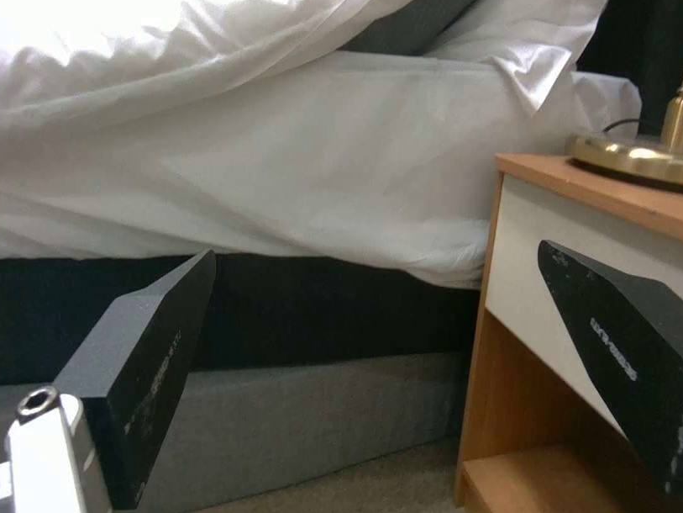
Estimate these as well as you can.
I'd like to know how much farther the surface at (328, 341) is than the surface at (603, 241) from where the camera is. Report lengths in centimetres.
17.1 cm

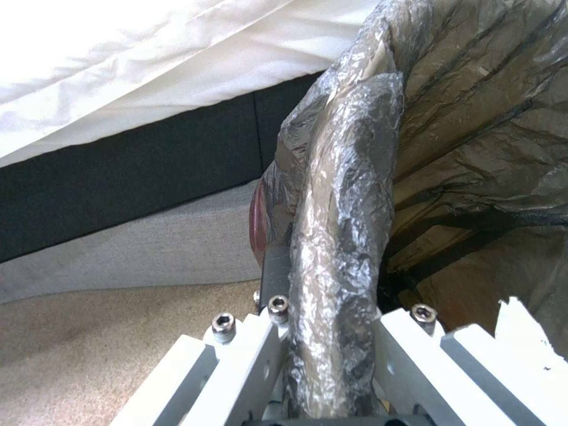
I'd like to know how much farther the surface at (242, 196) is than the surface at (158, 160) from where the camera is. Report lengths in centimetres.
7.4 cm

